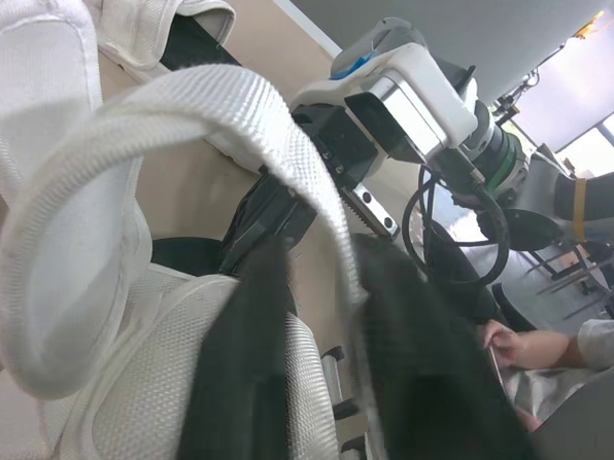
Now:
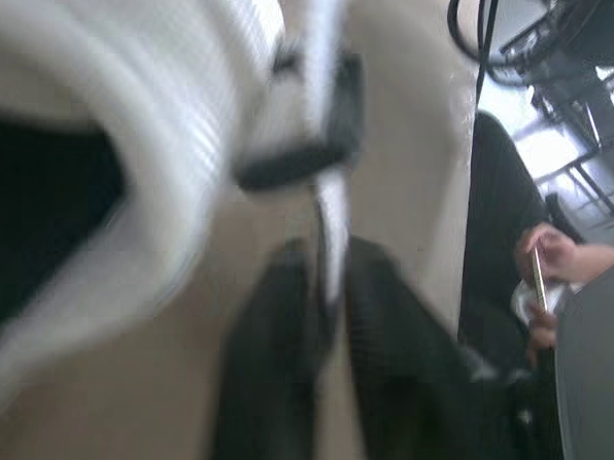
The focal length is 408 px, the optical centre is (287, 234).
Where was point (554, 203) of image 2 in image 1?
[499, 291]
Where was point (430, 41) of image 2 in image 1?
hidden
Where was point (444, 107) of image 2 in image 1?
hidden
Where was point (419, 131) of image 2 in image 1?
hidden
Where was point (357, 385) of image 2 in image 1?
on the gripper
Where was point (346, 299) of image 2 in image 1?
on the gripper
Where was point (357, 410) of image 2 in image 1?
on the gripper
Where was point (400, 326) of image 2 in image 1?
on the gripper
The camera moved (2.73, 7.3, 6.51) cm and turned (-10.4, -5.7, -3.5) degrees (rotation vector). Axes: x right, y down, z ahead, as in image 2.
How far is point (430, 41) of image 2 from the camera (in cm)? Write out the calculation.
In image 1: hidden, so can't triangulate
Estimated depth ≈ 31.6 cm
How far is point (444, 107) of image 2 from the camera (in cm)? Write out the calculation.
In image 1: hidden, so can't triangulate
Estimated depth ≈ 28.4 cm
